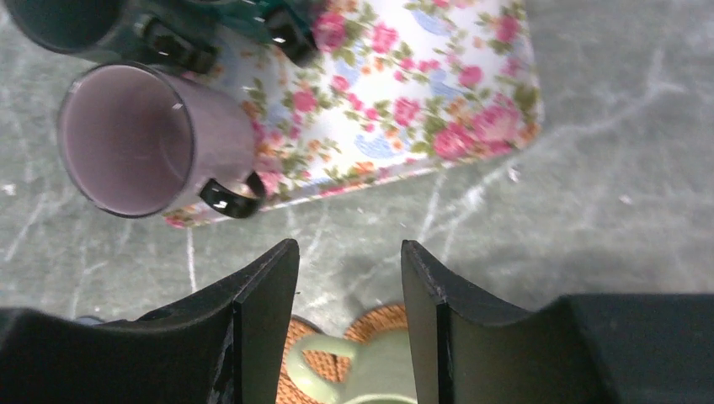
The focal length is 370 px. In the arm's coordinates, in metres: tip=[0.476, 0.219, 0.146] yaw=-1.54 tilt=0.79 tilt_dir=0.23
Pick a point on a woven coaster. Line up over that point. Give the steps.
Woven coaster: at (385, 319)
Where the gripper would land: (391, 207)
Offset right in the image ≈ -0.004 m
Offset up in the image ≈ -0.088 m
Image right, in the arm's axes = (cos(yaw), sin(yaw)) = (cos(-1.54), sin(-1.54)) = (0.031, -1.000)
Image up, in the arm's axes = (-sin(yaw), cos(yaw)) = (1.000, 0.031)
Move = offset right × image right + offset up × image up = -0.004 × (0.031, -1.000) + (-0.088) × (1.000, 0.031) = (-0.088, 0.001) m
New position = tip + move = (0.476, 0.219) + (-0.088, 0.001) = (0.388, 0.220) m
Length of the move = √((-0.088)² + 0.001²) = 0.088 m
Lined up to begin with (within 0.02 m)? 0.088 ≥ 0.02, so no
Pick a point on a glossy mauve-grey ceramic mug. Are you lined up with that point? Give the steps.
Glossy mauve-grey ceramic mug: at (157, 138)
Where the gripper would land: (391, 207)
Offset right in the image ≈ -0.178 m
Offset up in the image ≈ 0.054 m
Image right, in the arm's axes = (cos(yaw), sin(yaw)) = (cos(-1.54), sin(-1.54)) = (0.031, -1.000)
Image up, in the arm's axes = (-sin(yaw), cos(yaw)) = (1.000, 0.031)
Move = offset right × image right + offset up × image up = -0.178 × (0.031, -1.000) + 0.054 × (1.000, 0.031) = (0.048, 0.180) m
New position = tip + move = (0.476, 0.219) + (0.048, 0.180) = (0.524, 0.399) m
Length of the move = √(0.048² + 0.180²) = 0.186 m
Lined up (within 0.02 m)? 0.186 ≥ 0.02, so no
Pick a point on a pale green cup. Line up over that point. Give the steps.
Pale green cup: at (378, 383)
Where the gripper would land: (391, 207)
Offset right in the image ≈ 0.004 m
Offset up in the image ≈ -0.089 m
Image right, in the arm's axes = (cos(yaw), sin(yaw)) = (cos(-1.54), sin(-1.54)) = (0.031, -1.000)
Image up, in the arm's axes = (-sin(yaw), cos(yaw)) = (1.000, 0.031)
Move = offset right × image right + offset up × image up = 0.004 × (0.031, -1.000) + (-0.089) × (1.000, 0.031) = (-0.089, -0.007) m
New position = tip + move = (0.476, 0.219) + (-0.089, -0.007) = (0.387, 0.212) m
Length of the move = √((-0.089)² + (-0.007)²) = 0.089 m
Lined up to begin with (within 0.02 m)? 0.089 ≥ 0.02, so no
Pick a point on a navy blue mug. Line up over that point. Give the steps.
Navy blue mug: at (58, 29)
Where the gripper would land: (391, 207)
Offset right in the image ≈ -0.191 m
Offset up in the image ≈ 0.115 m
Image right, in the arm's axes = (cos(yaw), sin(yaw)) = (cos(-1.54), sin(-1.54)) = (0.031, -1.000)
Image up, in the arm's axes = (-sin(yaw), cos(yaw)) = (1.000, 0.031)
Move = offset right × image right + offset up × image up = -0.191 × (0.031, -1.000) + 0.115 × (1.000, 0.031) = (0.109, 0.195) m
New position = tip + move = (0.476, 0.219) + (0.109, 0.195) = (0.585, 0.414) m
Length of the move = √(0.109² + 0.195²) = 0.223 m
Lined up to begin with (within 0.02 m)? 0.223 ≥ 0.02, so no
